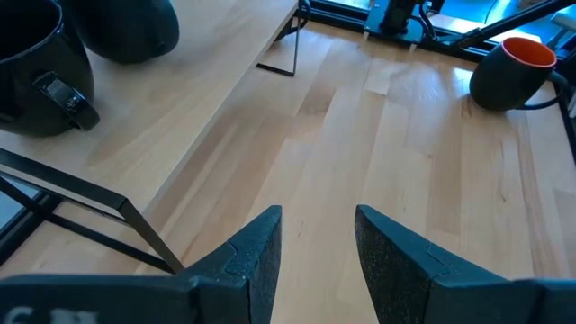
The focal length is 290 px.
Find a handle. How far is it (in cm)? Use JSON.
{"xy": [83, 118], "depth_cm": 23.5}
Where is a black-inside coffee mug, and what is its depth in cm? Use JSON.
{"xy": [47, 80], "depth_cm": 21.8}
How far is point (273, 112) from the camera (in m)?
0.51
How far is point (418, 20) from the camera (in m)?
0.66
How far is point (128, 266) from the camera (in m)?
0.35
